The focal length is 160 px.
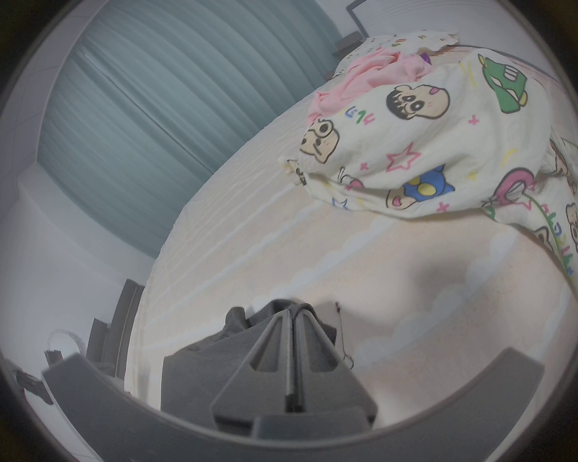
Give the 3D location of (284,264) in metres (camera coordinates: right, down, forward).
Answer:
(-0.004, 0.035, 0.163)

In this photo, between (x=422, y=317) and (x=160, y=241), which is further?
(x=160, y=241)

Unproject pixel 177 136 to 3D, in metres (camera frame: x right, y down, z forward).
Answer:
(-0.955, -0.817, 1.035)

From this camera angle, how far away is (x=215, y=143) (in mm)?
1166

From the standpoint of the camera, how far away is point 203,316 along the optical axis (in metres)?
0.198

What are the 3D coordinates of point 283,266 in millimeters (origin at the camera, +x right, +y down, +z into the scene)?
(-5, 36, 162)

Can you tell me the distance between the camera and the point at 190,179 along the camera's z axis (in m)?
1.307

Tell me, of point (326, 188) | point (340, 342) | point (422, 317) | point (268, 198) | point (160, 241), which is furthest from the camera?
point (160, 241)

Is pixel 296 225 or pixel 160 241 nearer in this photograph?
pixel 296 225

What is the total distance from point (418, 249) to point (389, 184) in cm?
5.2

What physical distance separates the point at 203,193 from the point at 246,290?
810 mm

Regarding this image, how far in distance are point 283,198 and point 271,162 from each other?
7.03 inches

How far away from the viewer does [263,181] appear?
12.75 inches

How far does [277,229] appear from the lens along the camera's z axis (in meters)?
0.203

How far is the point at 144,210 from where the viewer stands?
1.355 meters

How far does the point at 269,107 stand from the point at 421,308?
1.483 metres

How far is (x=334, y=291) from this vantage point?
0.380 ft

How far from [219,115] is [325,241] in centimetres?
143.6

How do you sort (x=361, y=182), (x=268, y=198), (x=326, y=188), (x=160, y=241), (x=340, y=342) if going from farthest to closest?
(x=160, y=241), (x=268, y=198), (x=326, y=188), (x=361, y=182), (x=340, y=342)

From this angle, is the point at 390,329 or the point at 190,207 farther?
the point at 190,207

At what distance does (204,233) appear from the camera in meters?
0.389

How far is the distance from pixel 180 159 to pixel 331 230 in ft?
5.195

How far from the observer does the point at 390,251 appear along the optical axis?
0.105m
